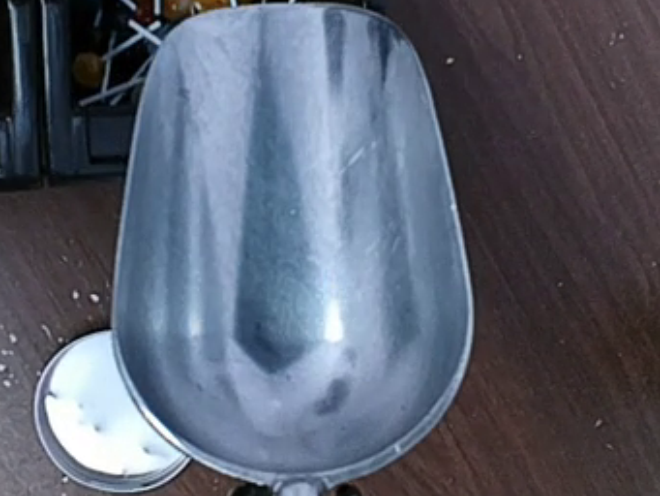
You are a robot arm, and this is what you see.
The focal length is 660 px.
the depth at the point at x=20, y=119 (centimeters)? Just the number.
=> 20.0
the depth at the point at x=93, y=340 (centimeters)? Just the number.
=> 31.9
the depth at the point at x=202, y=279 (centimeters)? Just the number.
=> 11.4
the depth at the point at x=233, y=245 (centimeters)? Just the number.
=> 11.8
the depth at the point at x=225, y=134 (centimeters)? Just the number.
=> 12.4
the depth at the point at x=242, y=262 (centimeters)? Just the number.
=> 11.8
